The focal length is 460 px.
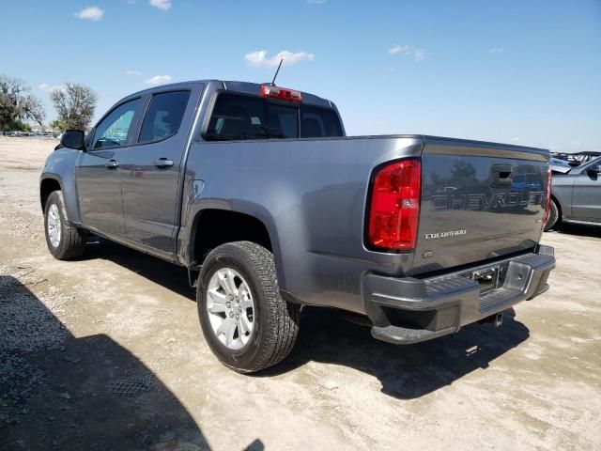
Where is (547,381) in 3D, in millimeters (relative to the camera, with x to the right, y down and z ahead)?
(1684, 1058, 3148)

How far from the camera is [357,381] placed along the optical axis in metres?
3.02

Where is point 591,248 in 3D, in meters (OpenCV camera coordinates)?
(4.83, 0.38, 7.69)

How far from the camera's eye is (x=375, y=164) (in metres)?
2.23

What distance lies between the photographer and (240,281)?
3037mm

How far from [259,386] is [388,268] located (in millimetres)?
1234

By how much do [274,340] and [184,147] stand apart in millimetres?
1595

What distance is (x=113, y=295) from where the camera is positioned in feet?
14.3

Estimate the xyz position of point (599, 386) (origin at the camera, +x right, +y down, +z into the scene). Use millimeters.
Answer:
(2014, 1085, 3115)

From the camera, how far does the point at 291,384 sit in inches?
115

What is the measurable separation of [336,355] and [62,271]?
3354 mm

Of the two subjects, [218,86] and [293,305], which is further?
[218,86]

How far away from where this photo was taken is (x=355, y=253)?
2.33 metres

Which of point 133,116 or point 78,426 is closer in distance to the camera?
point 78,426

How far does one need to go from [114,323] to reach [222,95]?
2003 millimetres

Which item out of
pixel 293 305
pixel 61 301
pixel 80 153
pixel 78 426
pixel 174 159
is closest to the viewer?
pixel 78 426

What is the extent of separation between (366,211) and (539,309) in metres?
3.24

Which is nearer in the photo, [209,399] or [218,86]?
[209,399]

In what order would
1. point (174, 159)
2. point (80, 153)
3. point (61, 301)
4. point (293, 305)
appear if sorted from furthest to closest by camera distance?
point (80, 153)
point (61, 301)
point (174, 159)
point (293, 305)

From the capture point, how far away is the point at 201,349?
334 cm

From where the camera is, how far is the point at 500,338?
3.84m

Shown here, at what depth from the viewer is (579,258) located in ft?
22.5

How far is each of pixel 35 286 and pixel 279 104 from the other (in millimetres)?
2942
